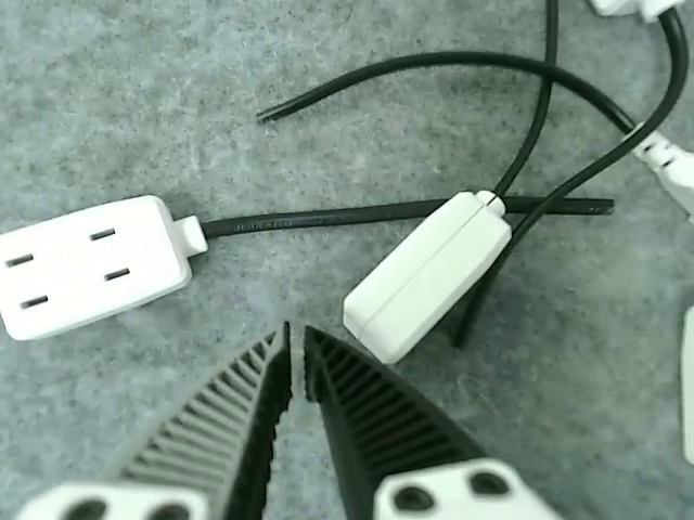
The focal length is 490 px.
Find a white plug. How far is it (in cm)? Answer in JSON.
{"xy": [85, 265], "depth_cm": 13.6}
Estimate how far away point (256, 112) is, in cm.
16.3
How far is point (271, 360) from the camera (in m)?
0.111
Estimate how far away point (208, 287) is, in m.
0.156
